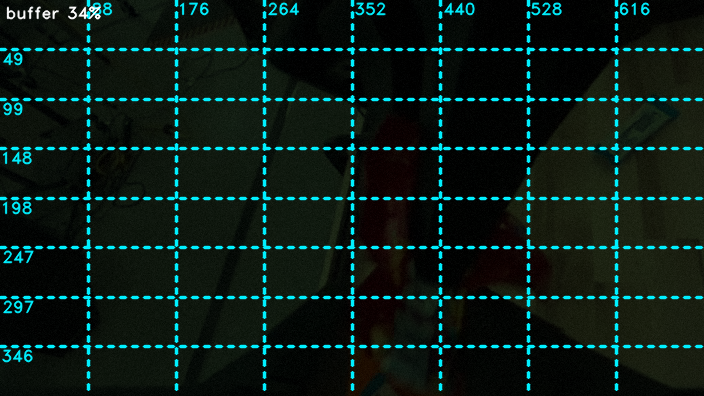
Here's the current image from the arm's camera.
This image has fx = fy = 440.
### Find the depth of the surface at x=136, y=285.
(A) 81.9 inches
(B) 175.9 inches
A

